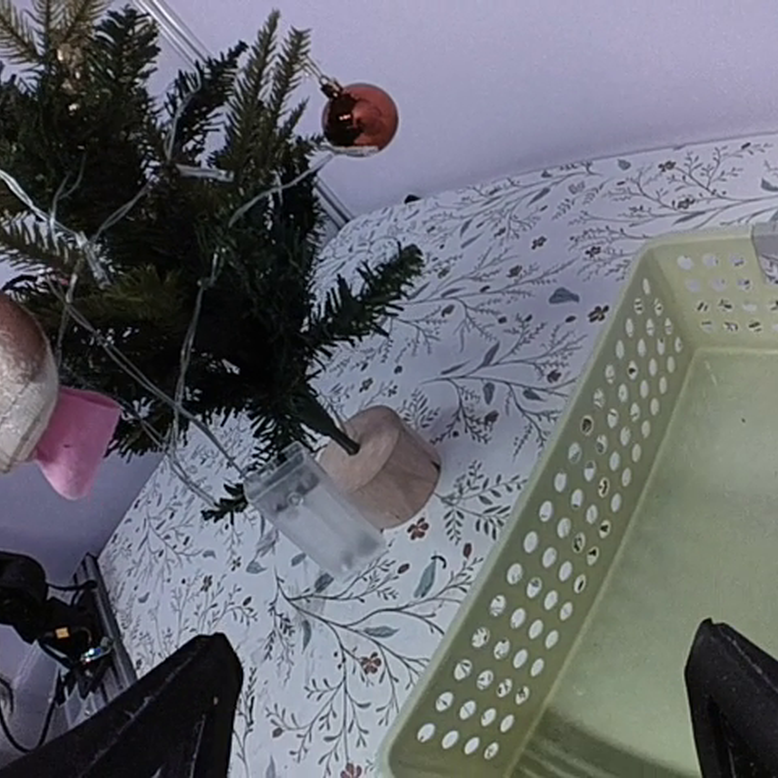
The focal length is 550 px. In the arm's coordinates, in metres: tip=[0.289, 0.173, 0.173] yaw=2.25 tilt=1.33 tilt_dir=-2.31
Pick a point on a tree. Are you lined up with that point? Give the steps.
Tree: pixel (167, 182)
Spot straight below the gripper: (675, 753)
Gap right in the image ≈ -0.082 m
Gap up in the image ≈ 0.175 m
Image right, in the arm's axes = (cos(yaw), sin(yaw)) = (cos(2.25), sin(2.25)) = (-0.628, 0.778)
Image up, in the arm's axes = (-sin(yaw), cos(yaw)) = (-0.778, -0.628)
Move = gap right * image right + gap up * image up = -0.082 * (-0.628, 0.778) + 0.175 * (-0.778, -0.628) = (-0.085, -0.174) m
Goal = tip + move = (0.289, 0.173) + (-0.085, -0.174) = (0.204, -0.001) m
Distance to move = sqrt((-0.085)^2 + (-0.174)^2) = 0.194 m
Lined up (within 0.02 m)? 0.194 >= 0.02, so no
